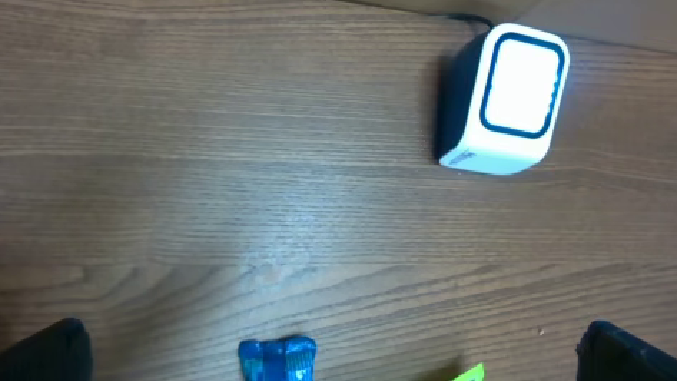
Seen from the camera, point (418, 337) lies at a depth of 0.432 meters.
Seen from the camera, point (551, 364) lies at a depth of 0.469 meters.
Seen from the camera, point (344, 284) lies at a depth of 0.418 meters.
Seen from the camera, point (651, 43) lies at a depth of 0.554 meters.
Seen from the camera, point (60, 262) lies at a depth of 0.354 meters.
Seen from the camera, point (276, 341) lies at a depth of 0.390 meters.
